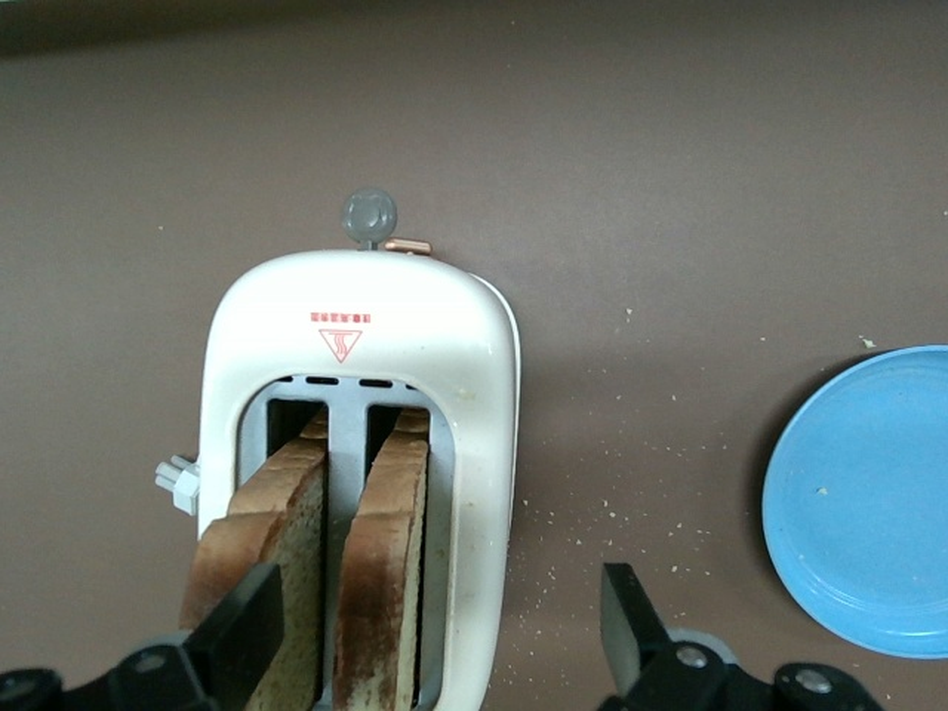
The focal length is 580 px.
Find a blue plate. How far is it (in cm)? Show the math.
Location: (856, 473)
Edge pixels: (855, 366), (855, 642)
Size in the image = 642 - 366 = 276 px
Physical size ~ 17.6 cm
Depth = focal length * physical size / size in the image = 580 * 17.6 / 276 = 37.0 cm
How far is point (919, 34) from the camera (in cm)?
35.1
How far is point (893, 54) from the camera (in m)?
0.35
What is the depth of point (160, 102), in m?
0.38
